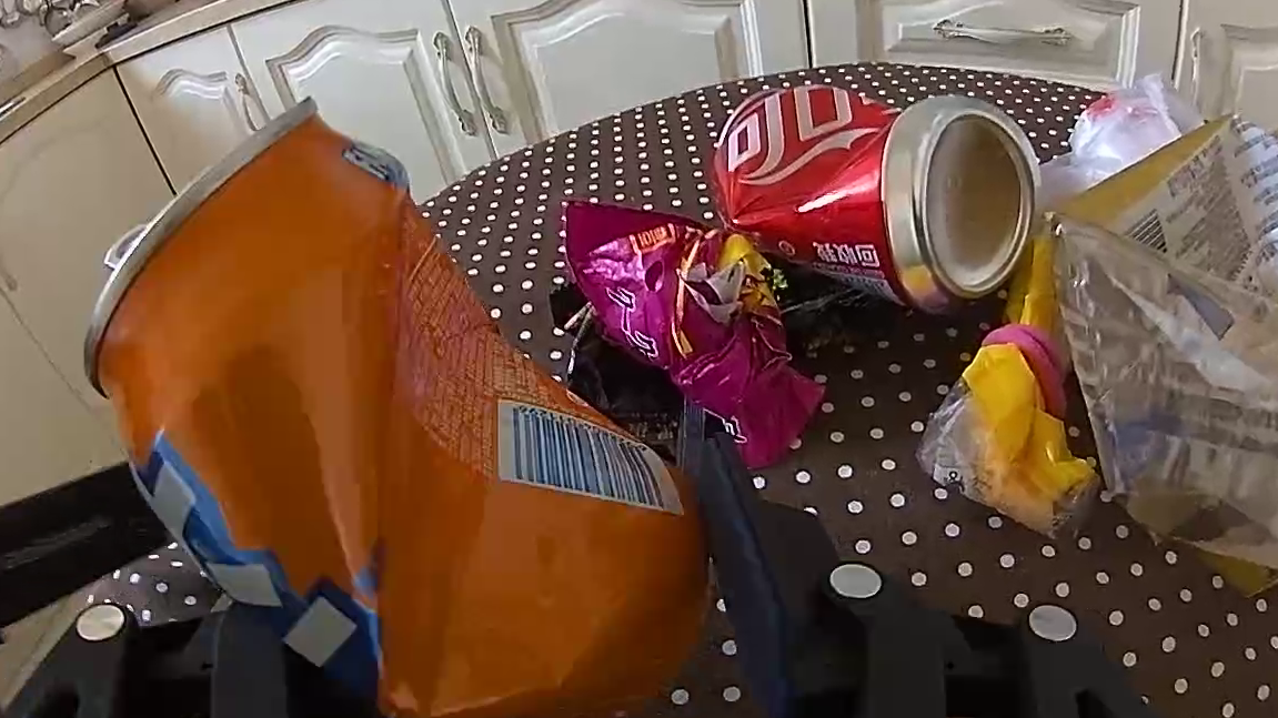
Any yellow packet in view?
yes
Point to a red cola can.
column 863, row 196
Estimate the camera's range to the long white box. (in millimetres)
not in frame
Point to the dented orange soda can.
column 396, row 418
